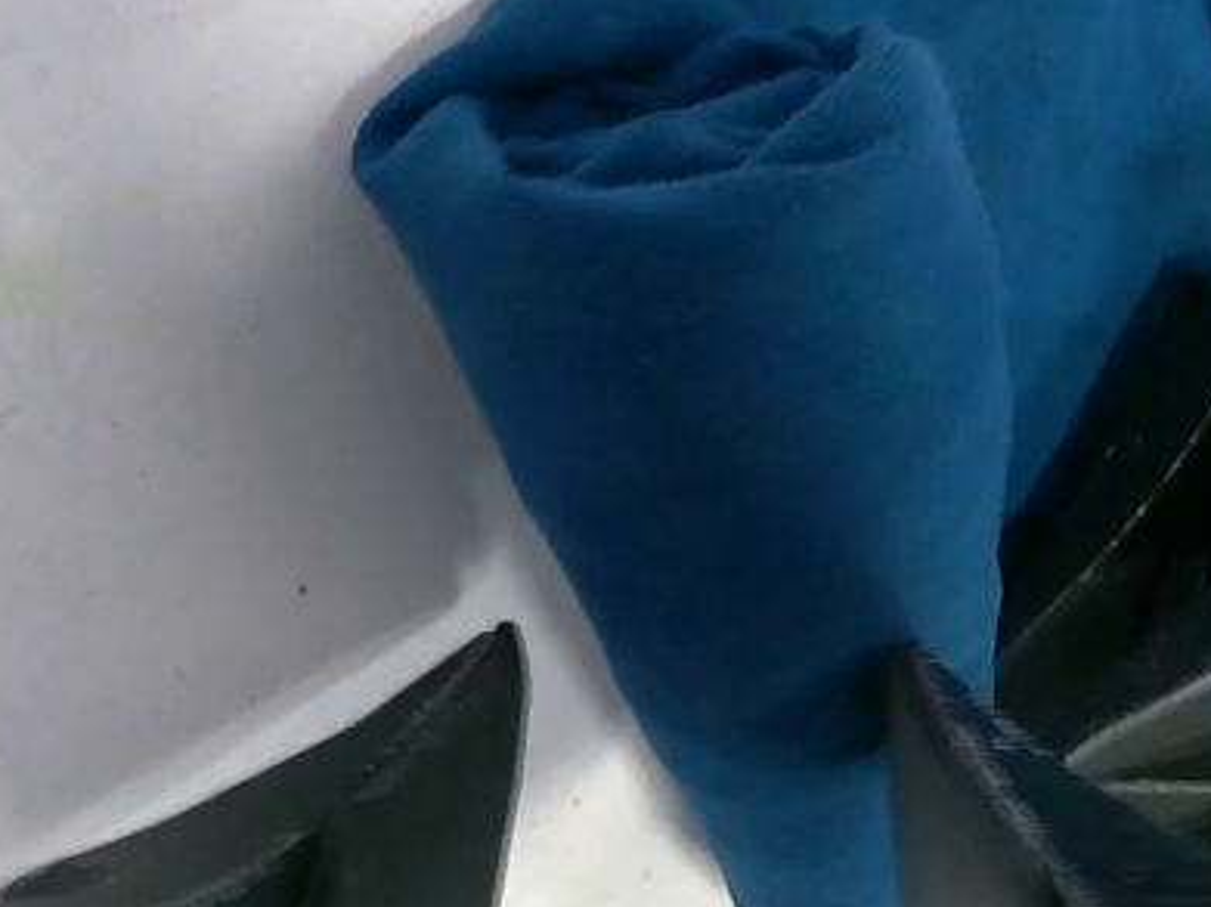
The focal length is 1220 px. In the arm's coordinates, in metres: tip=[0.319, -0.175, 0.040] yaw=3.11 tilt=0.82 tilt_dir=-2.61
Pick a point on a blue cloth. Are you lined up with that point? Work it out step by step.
Blue cloth: at (788, 205)
Going straight down, the gripper lands at: (703, 668)
Offset right in the image: about -0.003 m
Offset up in the image: about 0.060 m
Image right, in the arm's axes = (cos(yaw), sin(yaw)) = (cos(3.11), sin(3.11)) = (-1.000, 0.032)
Image up, in the arm's axes = (-sin(yaw), cos(yaw)) = (-0.032, -1.000)
Move = offset right * image right + offset up * image up = -0.003 * (-1.000, 0.032) + 0.060 * (-0.032, -1.000) = (0.001, -0.060) m
New position = tip + move = (0.319, -0.175) + (0.001, -0.060) = (0.320, -0.235) m
Length of the move = sqrt(0.001^2 + (-0.060)^2) = 0.060 m
Lined up (within 0.02 m)? 0.060 >= 0.02, so no
